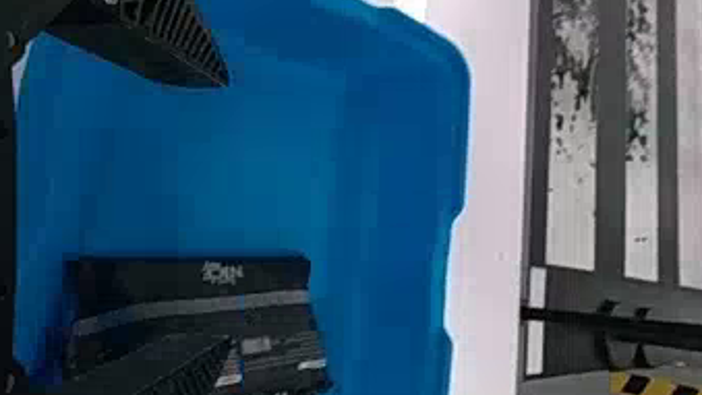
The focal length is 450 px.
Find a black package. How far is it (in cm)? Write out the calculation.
Position in the image: (148, 298)
Opposite edges: (73, 331), (317, 331)
Size in the image = 317 − 73 = 244 px
Real size ≈ 12.7 cm
Depth = focal length × real size ÷ size in the image = 450 × 12.7 ÷ 244 = 23.4 cm
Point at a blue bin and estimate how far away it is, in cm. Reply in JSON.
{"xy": [301, 162], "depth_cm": 31.8}
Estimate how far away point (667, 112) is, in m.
2.818
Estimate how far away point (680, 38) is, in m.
3.063
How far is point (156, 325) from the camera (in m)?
0.232
